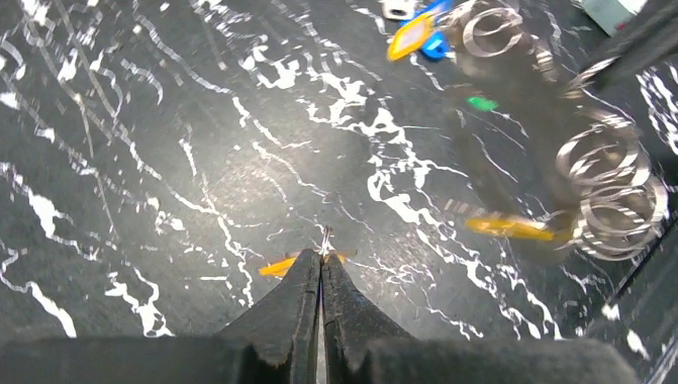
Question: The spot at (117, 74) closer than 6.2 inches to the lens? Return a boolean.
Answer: false

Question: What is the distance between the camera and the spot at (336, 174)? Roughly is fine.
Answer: roughly 13 inches

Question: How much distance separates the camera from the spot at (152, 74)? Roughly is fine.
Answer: roughly 12 inches

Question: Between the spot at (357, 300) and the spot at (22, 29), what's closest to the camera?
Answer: the spot at (357, 300)

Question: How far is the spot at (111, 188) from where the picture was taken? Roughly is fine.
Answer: roughly 11 inches

